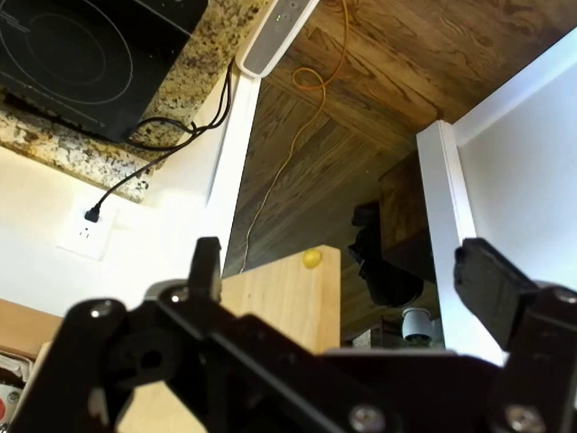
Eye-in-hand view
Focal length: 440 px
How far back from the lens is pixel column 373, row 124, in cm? 199.3 cm.
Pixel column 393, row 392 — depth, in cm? 8.6 cm.
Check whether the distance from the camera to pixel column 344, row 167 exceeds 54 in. Yes.
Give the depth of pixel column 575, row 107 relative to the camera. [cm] 151.0 cm.
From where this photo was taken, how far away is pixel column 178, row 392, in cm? 11.0 cm.
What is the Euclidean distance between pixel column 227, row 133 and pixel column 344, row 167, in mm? 1159 mm.
